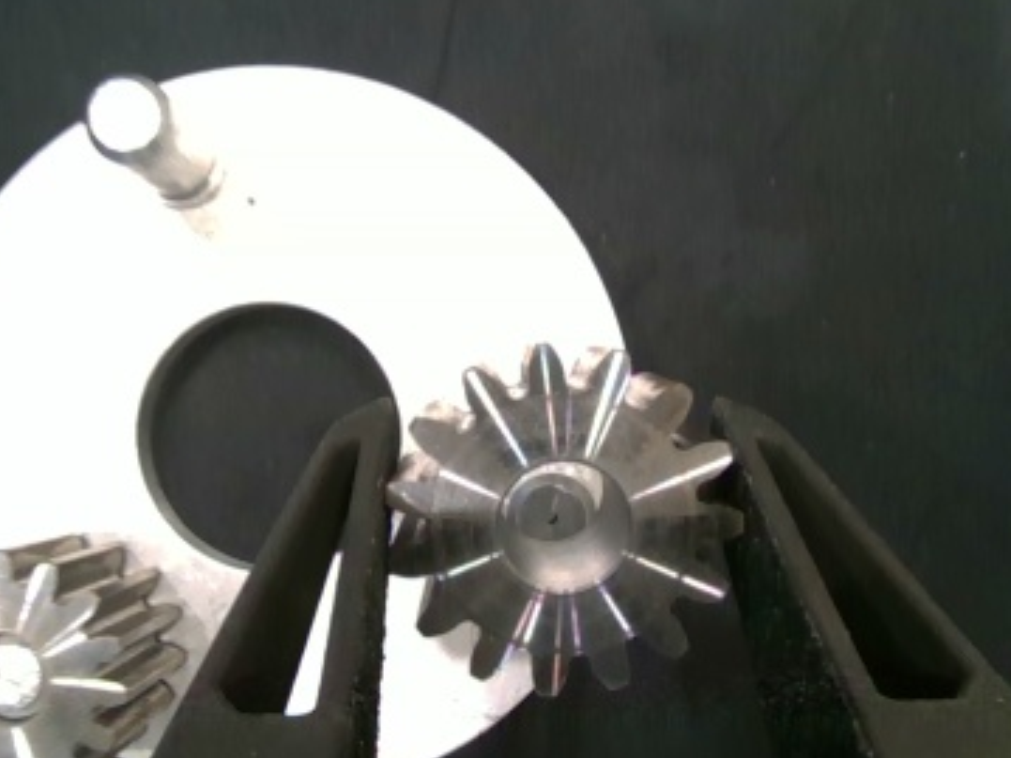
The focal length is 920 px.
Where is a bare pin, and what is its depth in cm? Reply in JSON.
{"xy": [125, 111], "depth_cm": 14.6}
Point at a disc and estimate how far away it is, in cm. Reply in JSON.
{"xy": [43, 359], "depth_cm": 17.6}
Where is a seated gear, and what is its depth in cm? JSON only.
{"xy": [9, 677], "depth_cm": 15.1}
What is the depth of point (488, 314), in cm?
17.1
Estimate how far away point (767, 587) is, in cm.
9.7
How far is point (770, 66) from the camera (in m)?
0.173
